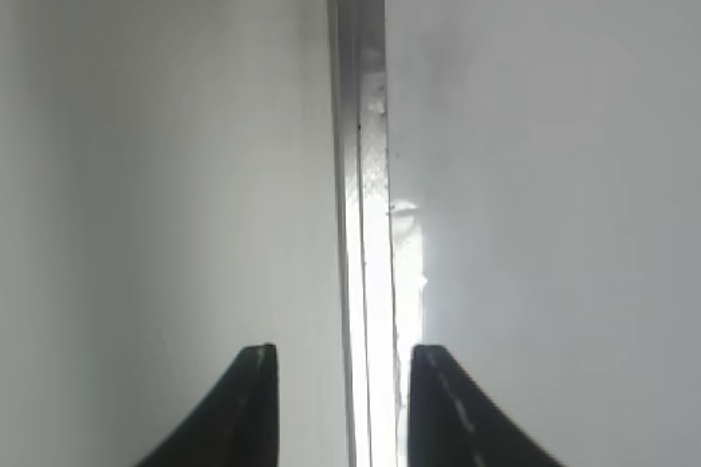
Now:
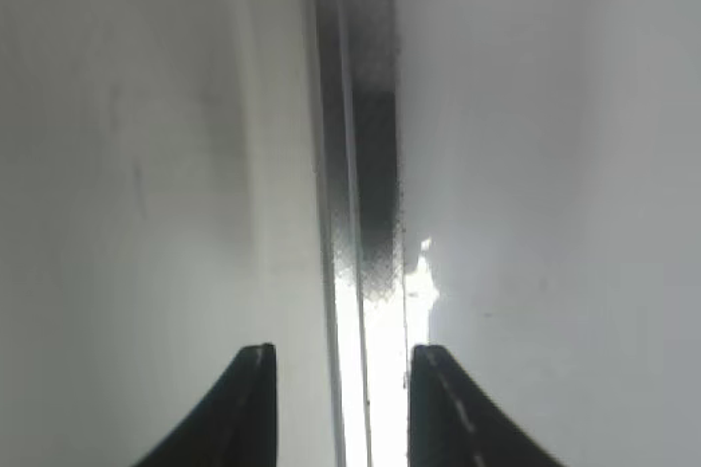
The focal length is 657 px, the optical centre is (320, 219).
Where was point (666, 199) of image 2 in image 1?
out of view
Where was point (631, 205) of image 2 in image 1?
out of view
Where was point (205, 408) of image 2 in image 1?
on the gripper
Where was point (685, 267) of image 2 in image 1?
[575, 44]
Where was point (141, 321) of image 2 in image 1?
[204, 73]
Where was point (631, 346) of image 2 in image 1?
[541, 103]
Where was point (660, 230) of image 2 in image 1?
[557, 15]
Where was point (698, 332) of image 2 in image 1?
[587, 93]
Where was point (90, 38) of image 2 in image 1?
out of view
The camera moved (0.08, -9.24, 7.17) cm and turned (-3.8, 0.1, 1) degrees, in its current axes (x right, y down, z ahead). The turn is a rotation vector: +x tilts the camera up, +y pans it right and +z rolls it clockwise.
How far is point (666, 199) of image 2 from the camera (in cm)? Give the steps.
Same point in image 1: out of view, so can't triangulate
Depth by eye ≈ 15.8 cm
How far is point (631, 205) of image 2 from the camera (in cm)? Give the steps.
Same point in image 1: out of view, so can't triangulate
Depth by eye ≈ 15.8 cm
